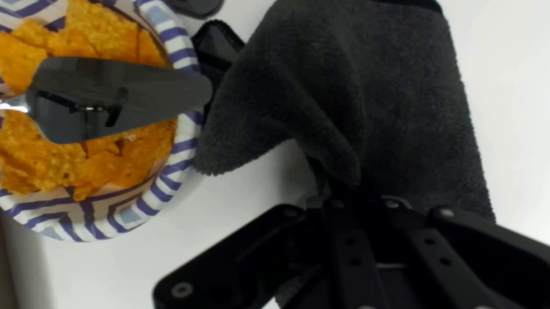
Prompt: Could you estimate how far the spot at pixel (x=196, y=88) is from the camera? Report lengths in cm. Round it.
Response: 16 cm.

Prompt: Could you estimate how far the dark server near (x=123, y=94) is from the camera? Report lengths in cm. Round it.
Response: 16 cm.

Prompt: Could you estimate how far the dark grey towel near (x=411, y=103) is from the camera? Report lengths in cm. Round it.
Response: 15 cm.

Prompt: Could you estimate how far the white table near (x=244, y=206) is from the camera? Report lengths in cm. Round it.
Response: 20 cm.

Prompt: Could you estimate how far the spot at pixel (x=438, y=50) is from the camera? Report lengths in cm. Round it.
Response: 15 cm.

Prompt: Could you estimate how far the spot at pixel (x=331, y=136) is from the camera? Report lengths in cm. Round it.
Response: 14 cm.

